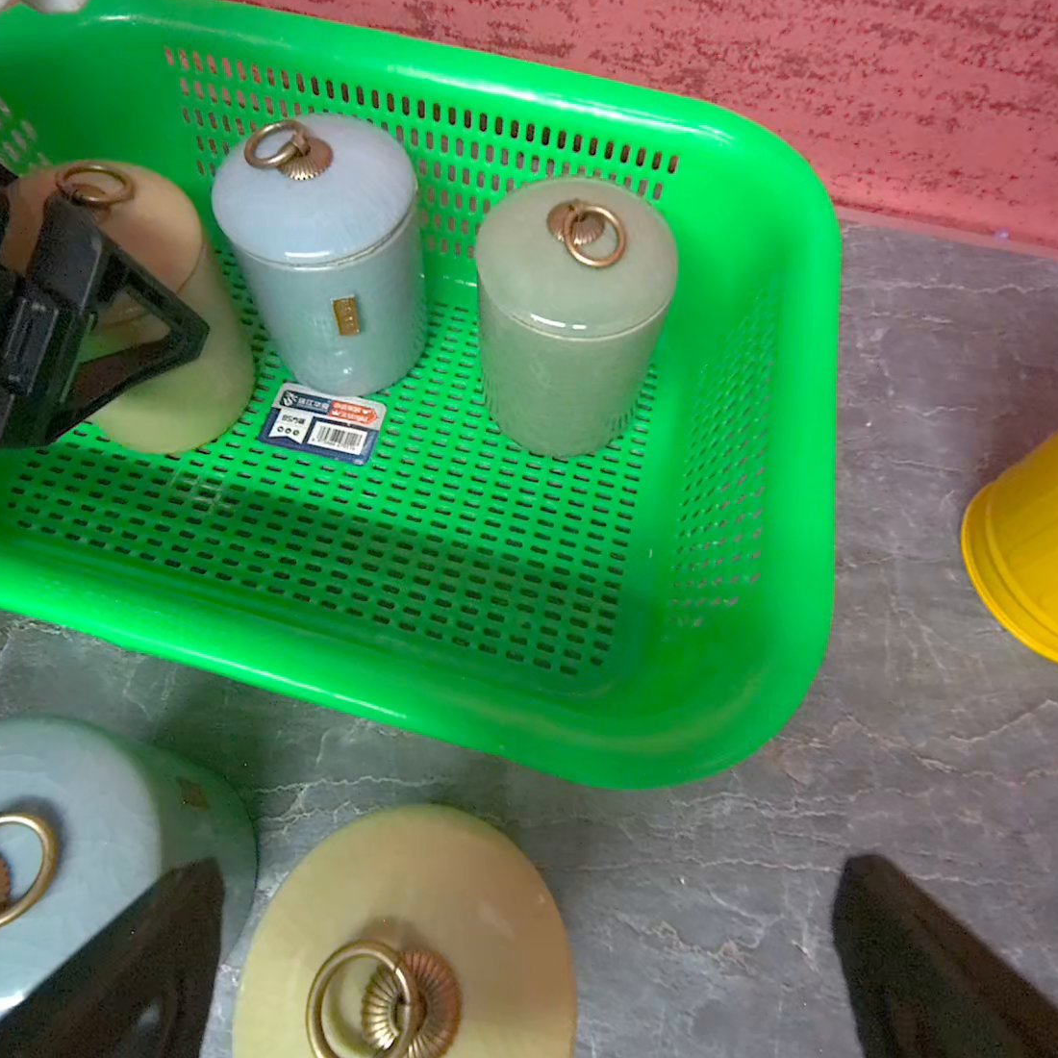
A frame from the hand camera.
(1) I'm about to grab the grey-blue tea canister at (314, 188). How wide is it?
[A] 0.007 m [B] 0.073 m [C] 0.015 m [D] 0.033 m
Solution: B
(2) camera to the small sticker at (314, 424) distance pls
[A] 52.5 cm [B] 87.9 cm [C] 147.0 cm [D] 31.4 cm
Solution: D
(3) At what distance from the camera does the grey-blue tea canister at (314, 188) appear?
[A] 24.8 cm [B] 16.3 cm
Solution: A
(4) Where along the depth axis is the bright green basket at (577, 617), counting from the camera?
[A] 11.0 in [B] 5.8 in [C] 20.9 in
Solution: A
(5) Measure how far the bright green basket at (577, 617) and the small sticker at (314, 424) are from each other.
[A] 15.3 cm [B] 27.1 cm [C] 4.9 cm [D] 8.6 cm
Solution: A
